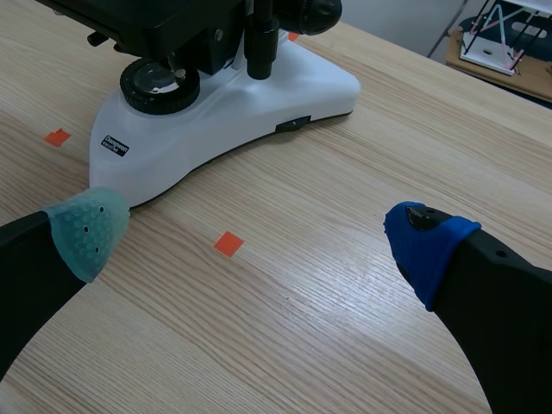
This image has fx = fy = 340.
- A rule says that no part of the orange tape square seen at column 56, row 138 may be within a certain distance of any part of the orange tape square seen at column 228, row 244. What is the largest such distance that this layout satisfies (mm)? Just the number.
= 195
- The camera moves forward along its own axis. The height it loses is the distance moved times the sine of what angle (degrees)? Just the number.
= 60
